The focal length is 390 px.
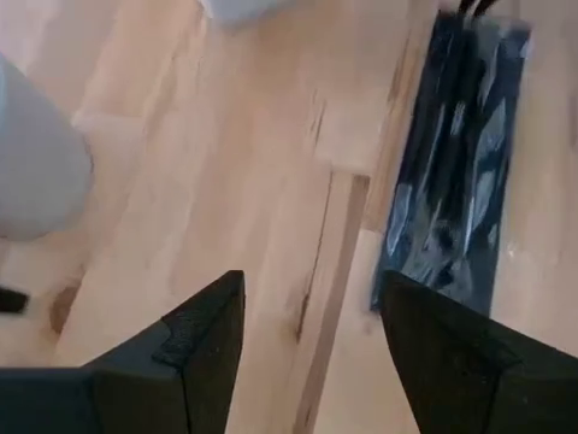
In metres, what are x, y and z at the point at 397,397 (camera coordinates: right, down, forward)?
(0.051, 0.085, 0.183)

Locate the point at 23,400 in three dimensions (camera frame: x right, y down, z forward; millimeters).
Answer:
(-24, 16, 34)

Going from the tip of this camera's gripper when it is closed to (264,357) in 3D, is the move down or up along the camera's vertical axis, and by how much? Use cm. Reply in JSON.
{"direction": "down", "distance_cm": 4.8}

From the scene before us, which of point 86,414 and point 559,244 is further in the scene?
point 559,244

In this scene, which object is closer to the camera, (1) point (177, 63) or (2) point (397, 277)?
(2) point (397, 277)

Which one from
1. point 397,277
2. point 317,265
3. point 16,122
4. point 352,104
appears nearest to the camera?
point 397,277

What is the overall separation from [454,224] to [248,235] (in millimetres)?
108

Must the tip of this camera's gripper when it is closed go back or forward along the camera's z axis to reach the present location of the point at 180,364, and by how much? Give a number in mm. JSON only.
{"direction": "back", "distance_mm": 52}

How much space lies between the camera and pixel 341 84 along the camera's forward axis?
23.2 centimetres

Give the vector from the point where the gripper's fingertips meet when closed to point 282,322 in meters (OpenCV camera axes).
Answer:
(-0.011, 0.032, 0.083)

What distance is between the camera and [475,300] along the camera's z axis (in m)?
0.195

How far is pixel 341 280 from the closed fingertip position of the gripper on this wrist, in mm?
92

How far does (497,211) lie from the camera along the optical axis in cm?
20.8

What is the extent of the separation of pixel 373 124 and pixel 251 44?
0.301ft

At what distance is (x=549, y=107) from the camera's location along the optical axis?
22.7cm

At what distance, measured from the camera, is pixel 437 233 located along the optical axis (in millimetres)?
205

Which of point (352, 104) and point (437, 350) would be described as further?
point (352, 104)

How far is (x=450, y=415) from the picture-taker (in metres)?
0.072

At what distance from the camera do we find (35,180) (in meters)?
0.177

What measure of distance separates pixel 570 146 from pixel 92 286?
0.886ft

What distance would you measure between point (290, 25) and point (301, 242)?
13.9cm

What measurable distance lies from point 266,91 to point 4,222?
153mm

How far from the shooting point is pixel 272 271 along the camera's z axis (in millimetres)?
200

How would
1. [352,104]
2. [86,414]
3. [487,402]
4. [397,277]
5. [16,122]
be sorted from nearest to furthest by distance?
[86,414] < [487,402] < [397,277] < [16,122] < [352,104]

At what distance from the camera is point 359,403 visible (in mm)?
182

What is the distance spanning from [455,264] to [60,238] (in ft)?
0.683

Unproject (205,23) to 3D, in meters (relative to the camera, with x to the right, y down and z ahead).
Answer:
(-0.053, -0.122, 0.245)
